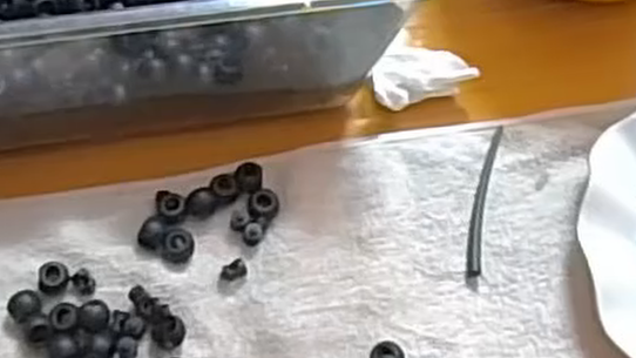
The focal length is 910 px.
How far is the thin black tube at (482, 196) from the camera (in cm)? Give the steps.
Edge pixels: (494, 129), (469, 285)
Real size ~ 8.1 cm
Apparent size = sqrt((494 - 469)**2 + (285 - 129)**2) = 158 px
Distance from the camera = focal length * real size / apparent size = 910 * 8.1 / 158 = 46.7 cm
